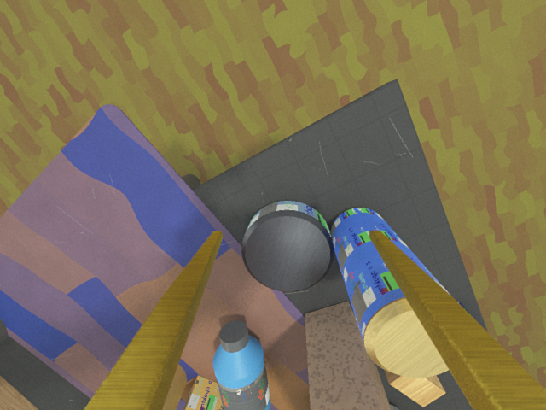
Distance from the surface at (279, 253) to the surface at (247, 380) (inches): 5.6 inches
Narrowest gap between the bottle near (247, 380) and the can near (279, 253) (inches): 2.4 inches
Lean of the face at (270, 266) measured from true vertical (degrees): 90 degrees
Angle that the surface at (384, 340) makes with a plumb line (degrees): 90 degrees
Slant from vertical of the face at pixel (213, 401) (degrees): 0 degrees
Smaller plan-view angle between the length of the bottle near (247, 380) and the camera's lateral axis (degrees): 84 degrees
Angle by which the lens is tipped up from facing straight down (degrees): 20 degrees
